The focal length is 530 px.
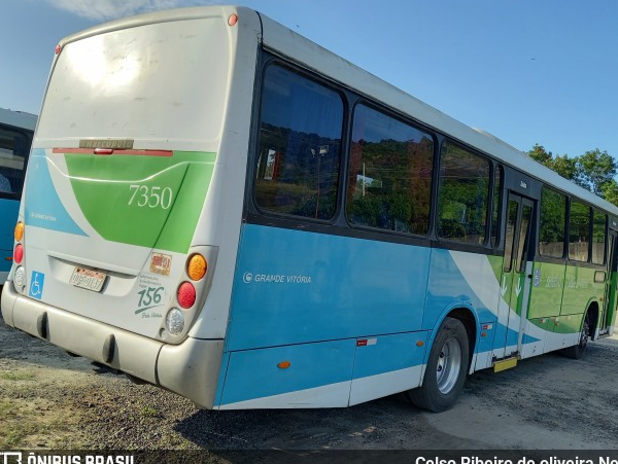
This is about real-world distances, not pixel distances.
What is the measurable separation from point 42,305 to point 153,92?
1.88 meters

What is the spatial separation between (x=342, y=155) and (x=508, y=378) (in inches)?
214

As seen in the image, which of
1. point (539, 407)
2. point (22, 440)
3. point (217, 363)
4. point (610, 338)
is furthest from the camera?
point (610, 338)

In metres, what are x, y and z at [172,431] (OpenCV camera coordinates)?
(-1.13, 1.66, 4.43)

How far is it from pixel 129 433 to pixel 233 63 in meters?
2.96

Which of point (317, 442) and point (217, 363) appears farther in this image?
point (317, 442)

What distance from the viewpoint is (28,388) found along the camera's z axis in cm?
505

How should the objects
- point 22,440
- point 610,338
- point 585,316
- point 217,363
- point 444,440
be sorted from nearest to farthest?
point 217,363
point 22,440
point 444,440
point 585,316
point 610,338

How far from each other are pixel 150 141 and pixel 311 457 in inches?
108

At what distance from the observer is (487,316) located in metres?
6.49

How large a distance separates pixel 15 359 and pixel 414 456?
4.41m

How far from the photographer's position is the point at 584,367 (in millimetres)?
9327

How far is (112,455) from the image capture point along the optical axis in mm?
3885

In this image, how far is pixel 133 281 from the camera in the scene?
3636mm

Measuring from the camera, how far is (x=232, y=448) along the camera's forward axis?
14.0 ft

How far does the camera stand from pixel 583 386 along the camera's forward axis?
7811 millimetres

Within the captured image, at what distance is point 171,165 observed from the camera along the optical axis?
361cm

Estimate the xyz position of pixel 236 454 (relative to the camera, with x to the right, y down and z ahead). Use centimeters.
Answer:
(-57, 174, 417)

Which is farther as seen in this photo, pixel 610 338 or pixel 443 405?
pixel 610 338

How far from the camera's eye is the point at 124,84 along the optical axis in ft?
13.4

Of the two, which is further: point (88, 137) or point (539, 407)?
point (539, 407)

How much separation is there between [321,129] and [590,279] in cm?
788

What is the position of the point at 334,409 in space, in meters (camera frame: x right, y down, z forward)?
(0.26, 1.86, 5.56)
